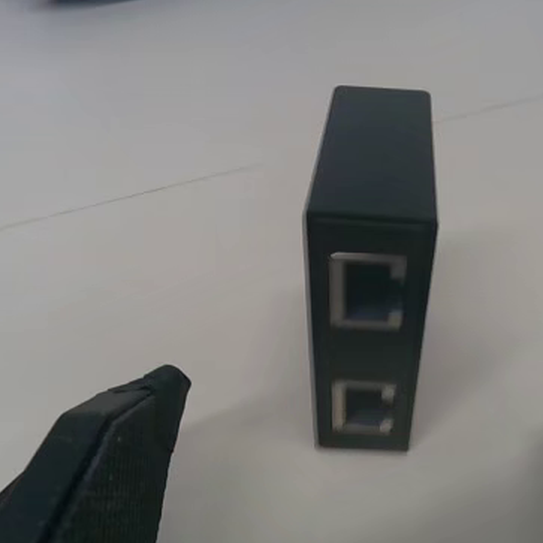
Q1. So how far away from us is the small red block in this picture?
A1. Not in this picture

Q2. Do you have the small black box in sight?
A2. Yes

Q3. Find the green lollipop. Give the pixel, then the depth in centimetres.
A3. Not in this picture

